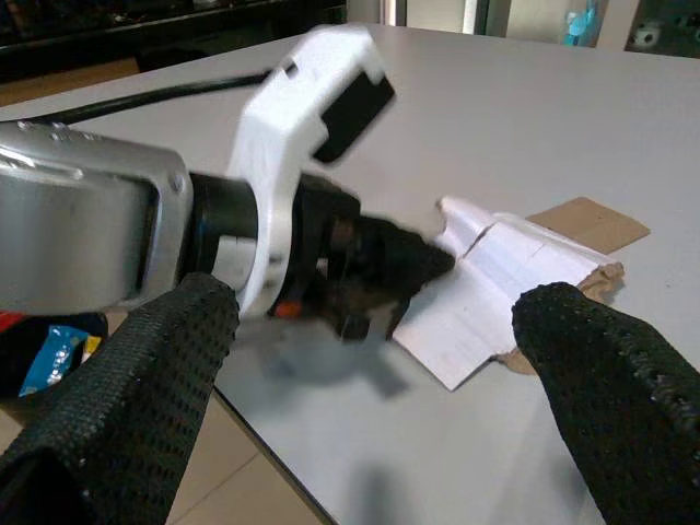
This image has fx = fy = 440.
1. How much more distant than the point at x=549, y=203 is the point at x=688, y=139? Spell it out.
six centimetres
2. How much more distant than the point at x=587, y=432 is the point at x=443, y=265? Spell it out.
fifteen centimetres
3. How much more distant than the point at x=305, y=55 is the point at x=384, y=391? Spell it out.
four centimetres
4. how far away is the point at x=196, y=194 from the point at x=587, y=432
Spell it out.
thirteen centimetres
